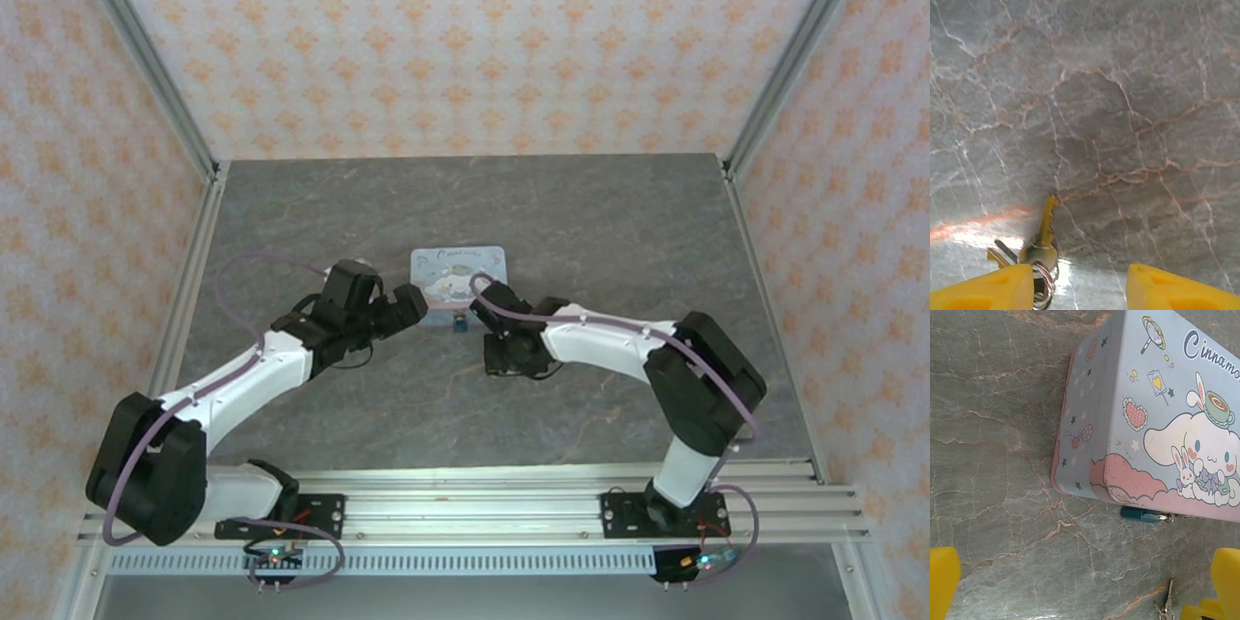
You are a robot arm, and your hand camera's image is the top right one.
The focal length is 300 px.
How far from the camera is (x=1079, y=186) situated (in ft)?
0.339

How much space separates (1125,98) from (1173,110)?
16 millimetres

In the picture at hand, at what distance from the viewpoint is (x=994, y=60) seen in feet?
0.328

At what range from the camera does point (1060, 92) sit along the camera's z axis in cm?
9.9

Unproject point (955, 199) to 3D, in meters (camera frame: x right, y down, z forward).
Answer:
(-0.047, 0.016, 0.110)

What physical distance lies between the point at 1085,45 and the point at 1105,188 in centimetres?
4.6

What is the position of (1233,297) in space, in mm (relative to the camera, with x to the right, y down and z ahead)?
(34, 33, 69)

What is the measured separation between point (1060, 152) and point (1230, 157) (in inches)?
2.14

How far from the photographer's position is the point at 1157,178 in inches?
3.93

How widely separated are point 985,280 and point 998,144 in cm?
4.5

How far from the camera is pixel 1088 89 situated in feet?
0.321

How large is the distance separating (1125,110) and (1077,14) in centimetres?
3.3

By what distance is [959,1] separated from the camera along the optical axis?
0.098 meters

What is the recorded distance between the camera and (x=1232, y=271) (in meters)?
0.102

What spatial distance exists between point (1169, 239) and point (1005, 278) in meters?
0.055

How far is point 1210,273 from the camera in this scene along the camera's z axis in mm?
103

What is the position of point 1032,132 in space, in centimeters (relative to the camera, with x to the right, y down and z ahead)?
(-1.8, -0.8, 10.2)

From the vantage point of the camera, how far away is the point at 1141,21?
0.304ft
